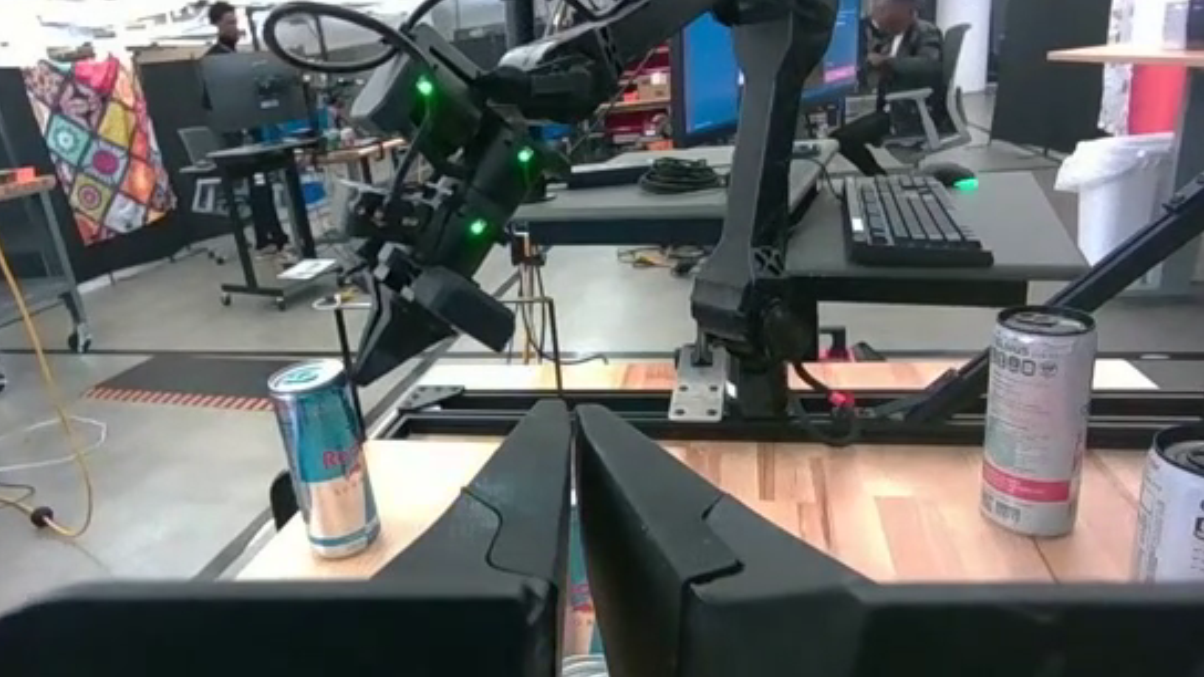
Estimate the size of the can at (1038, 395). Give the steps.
True size ≈ 15.9 cm
Edges: (1024, 531), (1048, 307)
Size in the image = √((1048 - 1024)² + (531 - 307)²) = 225 px
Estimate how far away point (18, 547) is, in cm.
221.9
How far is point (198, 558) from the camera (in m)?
2.039
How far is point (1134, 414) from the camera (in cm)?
60.4
